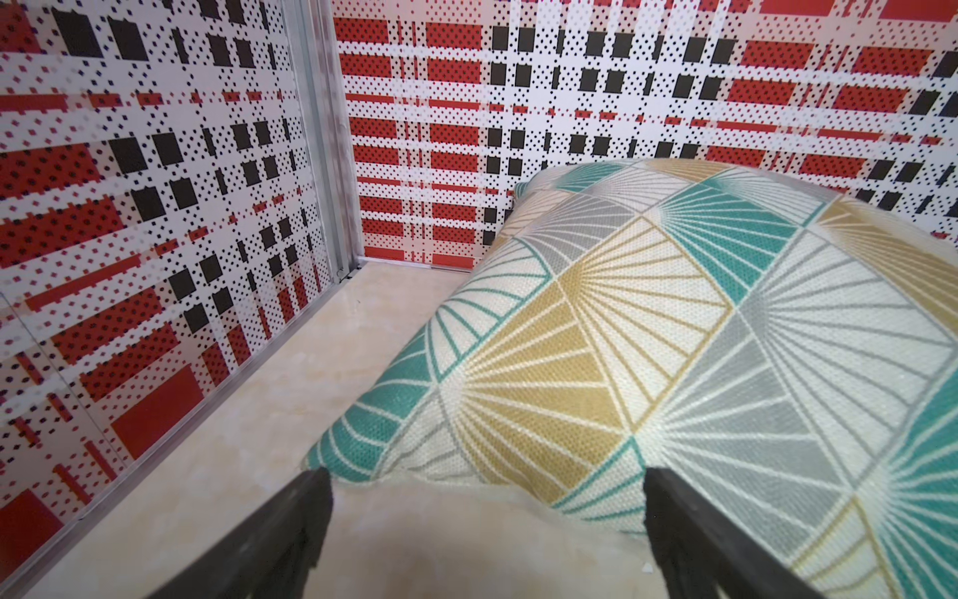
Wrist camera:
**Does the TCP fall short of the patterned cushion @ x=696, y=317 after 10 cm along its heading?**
No

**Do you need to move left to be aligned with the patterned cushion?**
No

